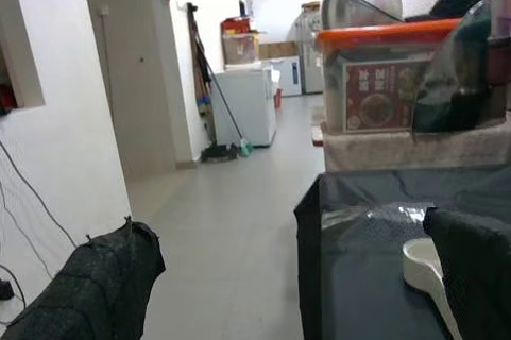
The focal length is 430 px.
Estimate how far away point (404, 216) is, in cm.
61.2
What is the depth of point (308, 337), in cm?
102.0
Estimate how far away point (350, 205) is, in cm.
67.3
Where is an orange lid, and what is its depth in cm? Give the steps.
Position in the image: (433, 31)
Edge pixels: (320, 41), (451, 29)
Apparent size = √((451 - 320)² + (41 - 29)²) = 132 px
Real size ≈ 31.1 cm
Depth = focal length · real size / apparent size = 430 · 31.1 / 132 = 101.3 cm
